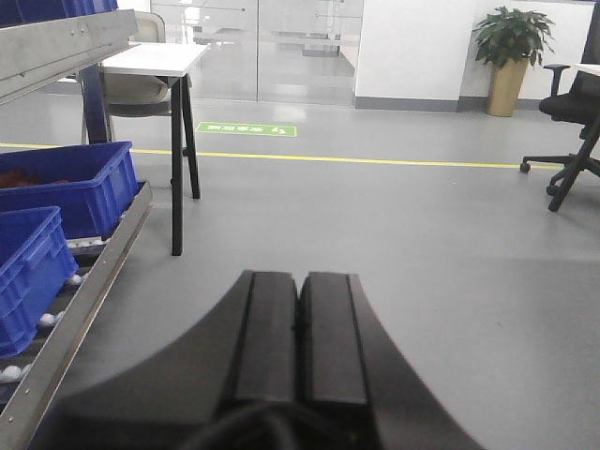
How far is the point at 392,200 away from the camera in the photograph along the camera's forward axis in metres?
2.54

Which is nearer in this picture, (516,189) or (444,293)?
(444,293)

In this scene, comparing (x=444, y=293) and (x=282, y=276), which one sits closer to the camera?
(x=282, y=276)

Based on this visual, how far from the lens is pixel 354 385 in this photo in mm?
79

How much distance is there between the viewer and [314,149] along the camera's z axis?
3326mm

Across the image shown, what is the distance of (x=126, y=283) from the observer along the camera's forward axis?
174.9cm

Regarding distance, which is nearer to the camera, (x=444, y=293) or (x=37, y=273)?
(x=37, y=273)

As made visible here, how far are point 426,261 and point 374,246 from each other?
0.23 m

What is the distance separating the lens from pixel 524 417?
125.5cm

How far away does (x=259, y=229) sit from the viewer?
2.17 meters

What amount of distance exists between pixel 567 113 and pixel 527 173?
49.6 cm

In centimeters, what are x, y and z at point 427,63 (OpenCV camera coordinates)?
(128.9, -133.3, 439.1)

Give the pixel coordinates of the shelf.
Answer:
(55, 52)

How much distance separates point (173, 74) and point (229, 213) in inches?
34.59

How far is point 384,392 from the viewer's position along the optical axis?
0.08 m

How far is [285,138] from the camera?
3560mm

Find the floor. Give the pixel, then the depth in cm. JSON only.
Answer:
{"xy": [422, 245], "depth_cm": 209.1}

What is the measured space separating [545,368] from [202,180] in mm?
1940

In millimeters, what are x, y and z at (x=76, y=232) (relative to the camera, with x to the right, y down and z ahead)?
(-607, 77, 1330)
